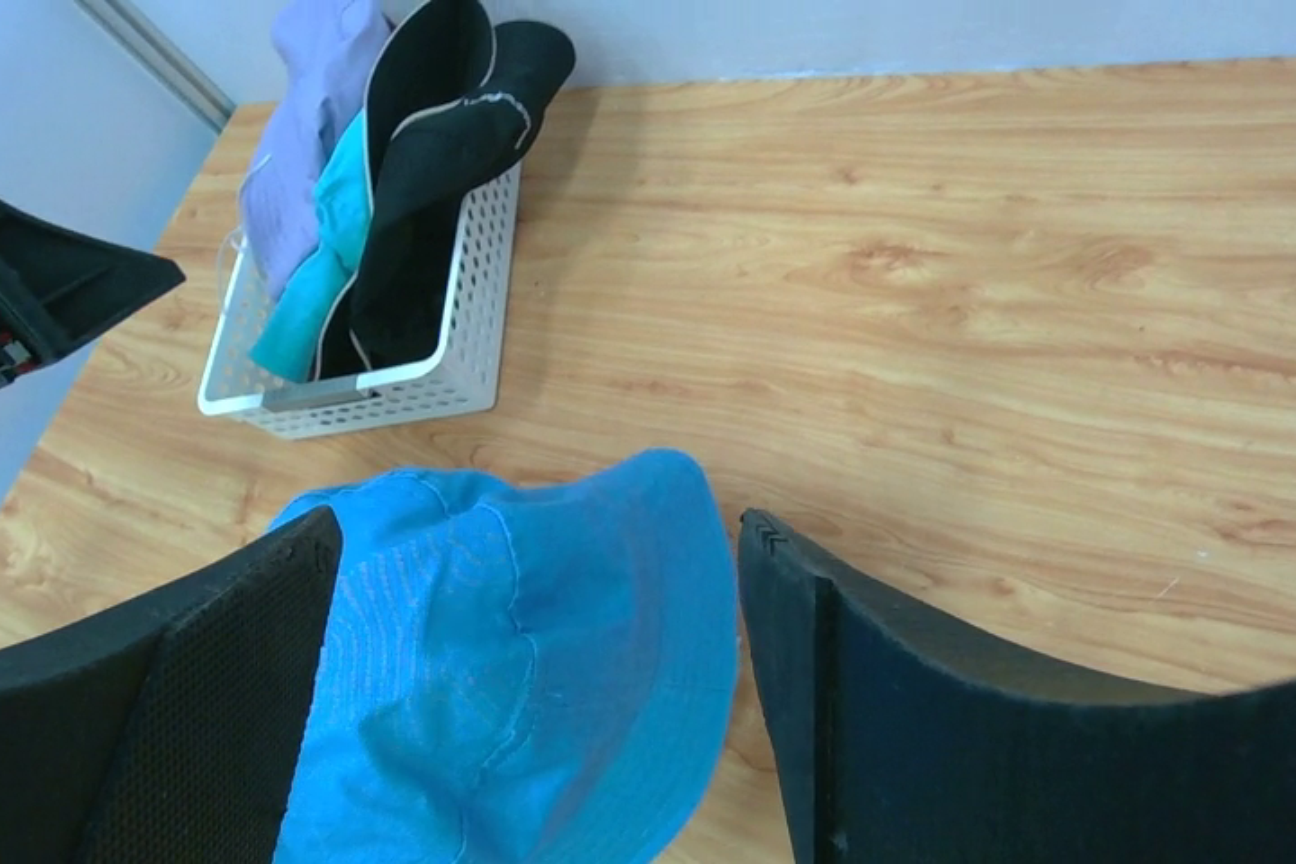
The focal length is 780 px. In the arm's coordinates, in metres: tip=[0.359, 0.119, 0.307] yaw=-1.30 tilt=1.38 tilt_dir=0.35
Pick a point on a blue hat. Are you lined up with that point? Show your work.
Blue hat: pixel (535, 686)
Where the gripper would land if lowered vertically: (781, 726)
Offset right in the image ≈ -0.043 m
Offset up in the image ≈ -0.011 m, ignoring height (the point only appears above the landing spot because of the viewpoint)
Image right, in the arm's axes = (cos(yaw), sin(yaw)) = (cos(-1.30), sin(-1.30)) = (0.267, -0.964)
Image up, in the arm's axes = (-sin(yaw), cos(yaw)) = (0.964, 0.267)
Move = offset right · image right + offset up · image up = -0.043 · (0.267, -0.964) + (-0.011) · (0.964, 0.267) = (-0.022, 0.039) m
Target = tip + move = (0.359, 0.119) + (-0.022, 0.039) = (0.337, 0.158) m
Distance to move = √((-0.022)² + 0.039²) = 0.045 m
Lined up (within 0.02 m)? 0.045 ≥ 0.02, so no
